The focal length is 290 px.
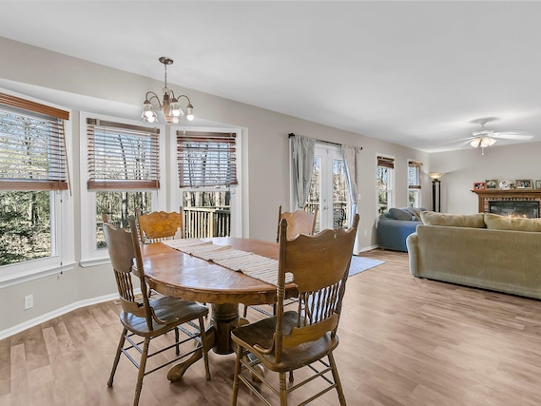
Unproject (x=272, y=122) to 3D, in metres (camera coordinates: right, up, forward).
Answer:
(0.03, 1.19, 4.30)

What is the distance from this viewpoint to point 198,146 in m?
3.78

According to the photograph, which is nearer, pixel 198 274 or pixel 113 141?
pixel 198 274

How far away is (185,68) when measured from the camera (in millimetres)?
2864

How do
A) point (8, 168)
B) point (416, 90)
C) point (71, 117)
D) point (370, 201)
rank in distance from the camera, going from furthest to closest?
point (370, 201), point (416, 90), point (71, 117), point (8, 168)

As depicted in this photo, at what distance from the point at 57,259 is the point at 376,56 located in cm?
356

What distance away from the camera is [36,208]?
2.78 metres

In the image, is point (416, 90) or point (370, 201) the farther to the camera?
point (370, 201)

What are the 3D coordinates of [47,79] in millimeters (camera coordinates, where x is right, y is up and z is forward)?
(-1896, 1049, 2483)

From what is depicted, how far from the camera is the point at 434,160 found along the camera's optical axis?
8.39 meters

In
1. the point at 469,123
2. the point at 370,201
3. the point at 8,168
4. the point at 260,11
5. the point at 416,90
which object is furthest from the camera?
the point at 370,201

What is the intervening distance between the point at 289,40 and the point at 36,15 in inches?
70.7

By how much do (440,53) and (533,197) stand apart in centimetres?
635

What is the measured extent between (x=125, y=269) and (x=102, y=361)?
3.18 feet

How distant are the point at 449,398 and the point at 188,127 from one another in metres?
3.55

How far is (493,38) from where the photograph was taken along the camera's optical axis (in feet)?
7.64

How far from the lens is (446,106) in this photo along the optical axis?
411 centimetres

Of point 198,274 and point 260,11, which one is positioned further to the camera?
point 260,11

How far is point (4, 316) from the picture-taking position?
2.40 metres

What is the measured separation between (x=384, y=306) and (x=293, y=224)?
134cm

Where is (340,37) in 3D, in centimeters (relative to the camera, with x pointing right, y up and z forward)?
(55, 131, 231)

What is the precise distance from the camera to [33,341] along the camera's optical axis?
2329 millimetres

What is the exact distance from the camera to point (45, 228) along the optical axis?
2842 mm
